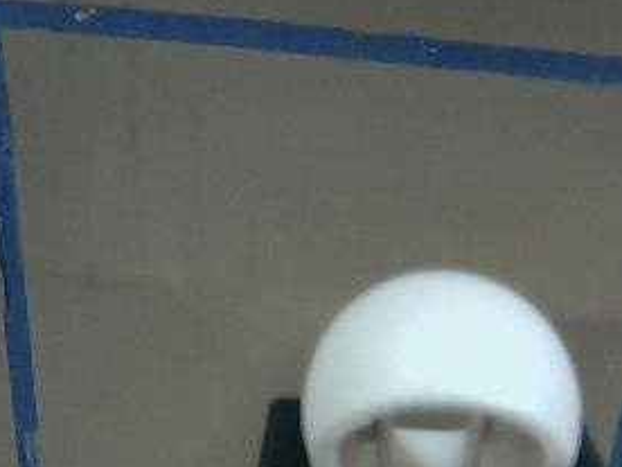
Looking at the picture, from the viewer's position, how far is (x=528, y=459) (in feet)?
0.432

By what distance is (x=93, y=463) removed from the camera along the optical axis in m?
0.424

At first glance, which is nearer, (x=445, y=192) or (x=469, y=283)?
(x=469, y=283)

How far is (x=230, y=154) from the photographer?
0.361 meters

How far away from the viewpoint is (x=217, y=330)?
15.40 inches

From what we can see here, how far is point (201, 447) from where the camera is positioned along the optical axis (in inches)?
16.29

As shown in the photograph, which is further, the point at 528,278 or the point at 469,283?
the point at 528,278

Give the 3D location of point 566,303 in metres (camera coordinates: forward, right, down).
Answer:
(0.370, 0.091, 0.025)

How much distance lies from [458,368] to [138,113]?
0.838 ft

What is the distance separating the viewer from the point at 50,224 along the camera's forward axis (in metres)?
0.381

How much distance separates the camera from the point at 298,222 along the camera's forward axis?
1.209 feet

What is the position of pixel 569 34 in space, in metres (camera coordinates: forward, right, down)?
(0.330, 0.082, -0.063)

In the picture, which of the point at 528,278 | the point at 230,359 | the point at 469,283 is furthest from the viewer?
the point at 230,359

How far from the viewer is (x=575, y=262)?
14.28 inches

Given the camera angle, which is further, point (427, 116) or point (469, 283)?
point (427, 116)

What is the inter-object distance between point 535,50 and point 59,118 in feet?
0.536

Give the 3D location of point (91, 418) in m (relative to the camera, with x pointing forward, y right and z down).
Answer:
(0.415, -0.087, 0.073)

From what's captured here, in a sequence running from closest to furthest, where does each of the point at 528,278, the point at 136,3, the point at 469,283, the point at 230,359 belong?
the point at 469,283
the point at 136,3
the point at 528,278
the point at 230,359

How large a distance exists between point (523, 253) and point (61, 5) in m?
0.178

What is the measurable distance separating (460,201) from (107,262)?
0.430ft

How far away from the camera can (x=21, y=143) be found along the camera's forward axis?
0.369m

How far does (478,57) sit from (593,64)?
0.037 meters

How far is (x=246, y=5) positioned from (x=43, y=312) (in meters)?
0.144
